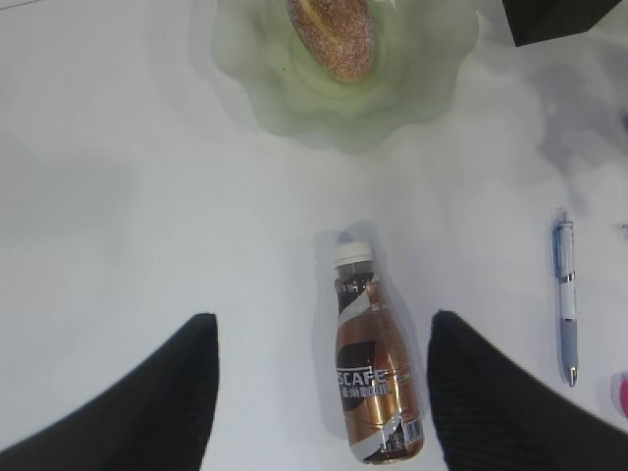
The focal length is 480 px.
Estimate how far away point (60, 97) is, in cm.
44.7
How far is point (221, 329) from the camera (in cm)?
41.9
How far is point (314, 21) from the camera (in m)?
0.396
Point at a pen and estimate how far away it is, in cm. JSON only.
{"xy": [563, 233], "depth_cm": 42.0}
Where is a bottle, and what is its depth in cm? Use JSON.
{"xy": [376, 383], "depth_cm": 35.7}
